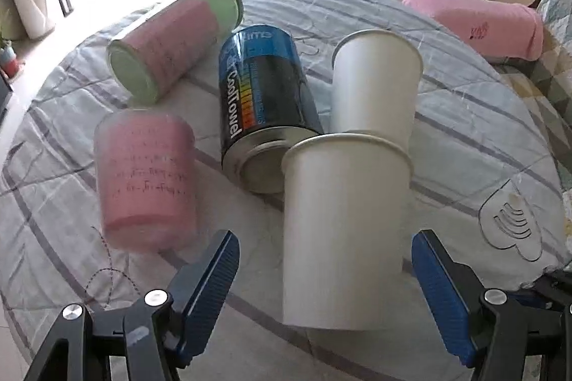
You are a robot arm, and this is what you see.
Sliding the pink cup near (143, 150) straight sideways in the image until it meets the white paper cup near (345, 182), which direction would it travel: right or left?
Answer: right
If the image were rotated 180 degrees, which side of the white paper cup near (345, 182) would the pink cup near (143, 150) be on, right or left?
Answer: right
If the pink towel near (497, 30) were pushed to the left in the image, would it end up nearer the photo's centre?
Answer: yes
